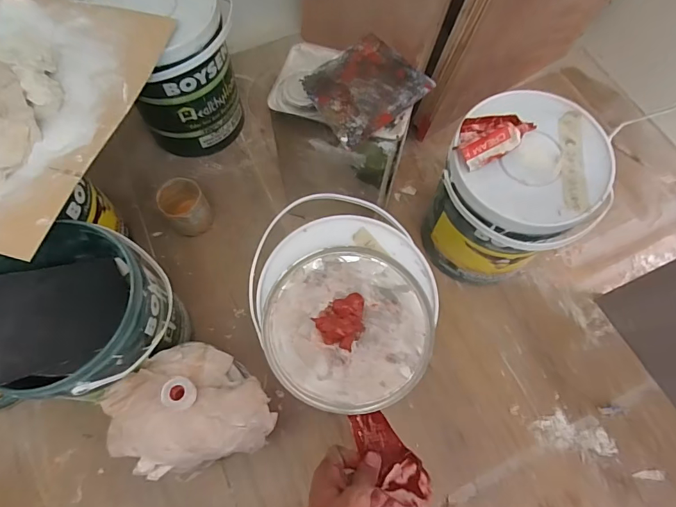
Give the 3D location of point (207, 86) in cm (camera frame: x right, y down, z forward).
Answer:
(-18.7, -23.8, 59.3)

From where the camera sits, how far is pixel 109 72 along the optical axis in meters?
0.496

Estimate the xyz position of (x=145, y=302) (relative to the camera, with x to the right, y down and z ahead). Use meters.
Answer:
(-0.193, 0.049, 0.413)

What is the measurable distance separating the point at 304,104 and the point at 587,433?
549mm

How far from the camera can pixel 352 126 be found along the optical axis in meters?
0.430

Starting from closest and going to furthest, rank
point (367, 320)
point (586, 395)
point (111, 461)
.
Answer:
1. point (367, 320)
2. point (111, 461)
3. point (586, 395)

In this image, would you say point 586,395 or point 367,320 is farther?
point 586,395

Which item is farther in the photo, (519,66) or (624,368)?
(519,66)

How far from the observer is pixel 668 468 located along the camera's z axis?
1.780 feet

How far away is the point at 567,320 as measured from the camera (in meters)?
0.610

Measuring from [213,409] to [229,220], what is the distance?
0.337 meters

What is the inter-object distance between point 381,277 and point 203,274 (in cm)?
33.7

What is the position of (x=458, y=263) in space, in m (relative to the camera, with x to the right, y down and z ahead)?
(0.168, 0.015, 0.587)

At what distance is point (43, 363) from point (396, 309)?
34.4cm

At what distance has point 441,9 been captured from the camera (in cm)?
51.9

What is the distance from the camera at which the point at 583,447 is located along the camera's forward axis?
1.785 feet

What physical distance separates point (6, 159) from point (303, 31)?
0.557 metres

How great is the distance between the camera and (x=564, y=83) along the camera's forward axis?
0.774m

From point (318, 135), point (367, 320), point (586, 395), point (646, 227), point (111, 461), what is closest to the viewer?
point (367, 320)

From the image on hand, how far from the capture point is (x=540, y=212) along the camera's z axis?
0.443 metres

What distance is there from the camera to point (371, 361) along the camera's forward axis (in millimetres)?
364

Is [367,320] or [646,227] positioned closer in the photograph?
[367,320]

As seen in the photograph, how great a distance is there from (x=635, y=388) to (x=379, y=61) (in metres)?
0.551
